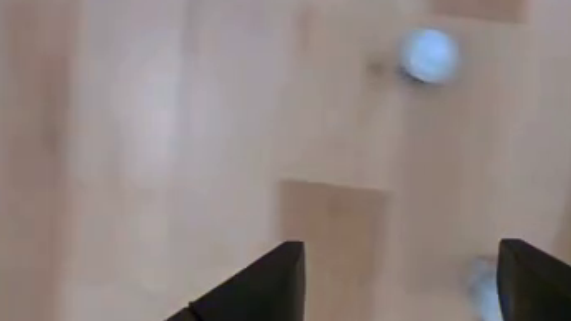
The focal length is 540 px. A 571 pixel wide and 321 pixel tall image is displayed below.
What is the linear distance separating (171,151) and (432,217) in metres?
0.112

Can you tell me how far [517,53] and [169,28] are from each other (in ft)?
0.459

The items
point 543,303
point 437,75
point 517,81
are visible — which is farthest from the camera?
point 517,81

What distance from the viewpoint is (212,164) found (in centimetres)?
22.8

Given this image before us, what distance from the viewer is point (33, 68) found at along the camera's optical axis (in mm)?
233

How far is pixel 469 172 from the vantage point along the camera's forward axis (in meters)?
0.215

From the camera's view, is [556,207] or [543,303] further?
[556,207]

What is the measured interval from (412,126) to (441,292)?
0.072 meters

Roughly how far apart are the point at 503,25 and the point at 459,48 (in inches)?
0.78

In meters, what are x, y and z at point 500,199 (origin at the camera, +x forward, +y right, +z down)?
(0.214, 0.090, 0.016)

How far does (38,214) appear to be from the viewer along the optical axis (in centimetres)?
24.1

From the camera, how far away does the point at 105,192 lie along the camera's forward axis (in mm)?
236

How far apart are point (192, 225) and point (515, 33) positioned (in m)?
0.154

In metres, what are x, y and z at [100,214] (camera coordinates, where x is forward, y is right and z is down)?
(0.237, -0.077, 0.023)

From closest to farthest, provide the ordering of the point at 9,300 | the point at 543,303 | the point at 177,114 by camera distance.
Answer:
the point at 543,303 < the point at 177,114 < the point at 9,300

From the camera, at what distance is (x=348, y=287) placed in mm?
227

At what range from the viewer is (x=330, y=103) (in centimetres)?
21.9

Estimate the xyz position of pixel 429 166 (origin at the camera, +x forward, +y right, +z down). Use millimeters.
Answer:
(216, 60, 2)

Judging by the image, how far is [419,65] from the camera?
0.180m

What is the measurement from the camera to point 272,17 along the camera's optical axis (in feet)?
0.713

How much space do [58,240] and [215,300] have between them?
7.21 inches

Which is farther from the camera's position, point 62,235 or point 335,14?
point 62,235
